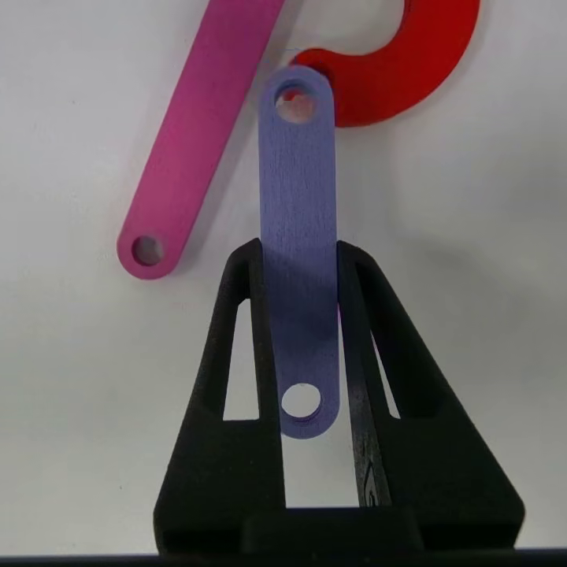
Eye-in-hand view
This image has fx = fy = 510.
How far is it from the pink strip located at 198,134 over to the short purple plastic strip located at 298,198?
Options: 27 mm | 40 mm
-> 40 mm
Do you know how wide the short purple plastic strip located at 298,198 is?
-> 17 mm
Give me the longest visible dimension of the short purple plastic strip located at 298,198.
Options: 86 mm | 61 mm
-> 86 mm
